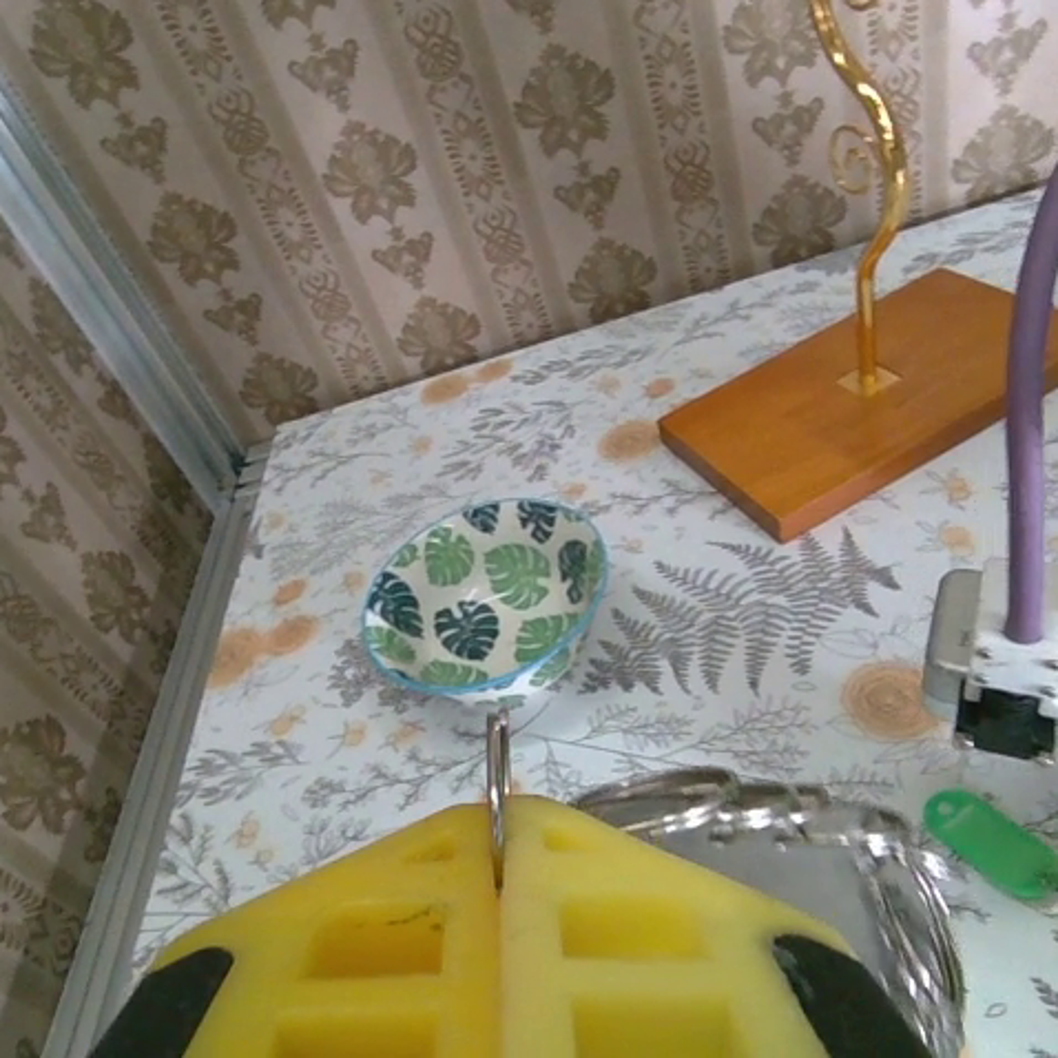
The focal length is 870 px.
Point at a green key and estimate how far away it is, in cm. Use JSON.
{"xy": [972, 826], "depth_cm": 31.0}
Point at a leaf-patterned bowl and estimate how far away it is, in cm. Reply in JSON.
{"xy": [481, 609], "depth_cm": 46.5}
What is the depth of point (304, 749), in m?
0.45
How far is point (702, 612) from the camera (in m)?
0.43
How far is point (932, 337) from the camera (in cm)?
49.4
